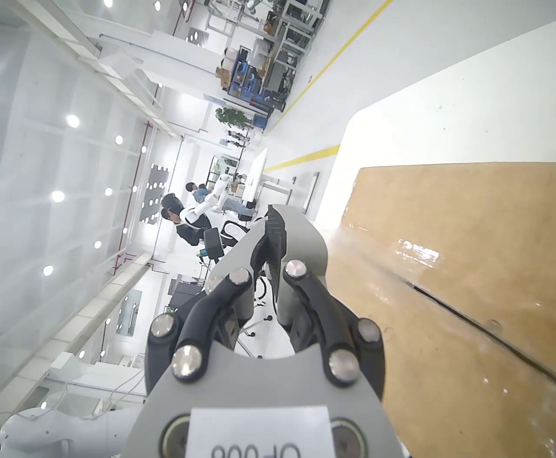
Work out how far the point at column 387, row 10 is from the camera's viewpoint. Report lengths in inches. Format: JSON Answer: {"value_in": 65.4}
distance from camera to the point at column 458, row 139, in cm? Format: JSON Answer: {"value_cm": 33.2}
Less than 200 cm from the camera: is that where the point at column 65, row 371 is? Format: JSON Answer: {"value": false}
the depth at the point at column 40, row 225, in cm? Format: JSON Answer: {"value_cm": 360.5}
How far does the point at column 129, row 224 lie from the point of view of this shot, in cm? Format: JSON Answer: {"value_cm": 655.6}
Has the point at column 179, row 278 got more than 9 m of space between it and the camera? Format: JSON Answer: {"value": false}
